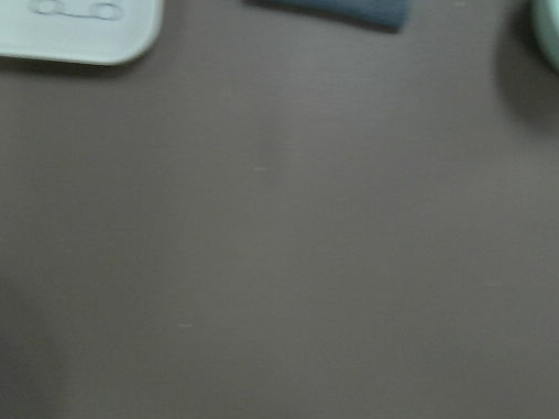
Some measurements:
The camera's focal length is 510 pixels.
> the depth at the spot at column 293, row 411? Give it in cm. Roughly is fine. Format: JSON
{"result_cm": 36}
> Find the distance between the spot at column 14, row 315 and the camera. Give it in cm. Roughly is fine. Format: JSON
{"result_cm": 34}
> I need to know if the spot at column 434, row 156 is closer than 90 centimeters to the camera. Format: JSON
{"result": true}
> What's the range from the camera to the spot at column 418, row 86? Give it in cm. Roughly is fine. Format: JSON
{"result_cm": 37}
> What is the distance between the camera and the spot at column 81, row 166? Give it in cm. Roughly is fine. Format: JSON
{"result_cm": 35}
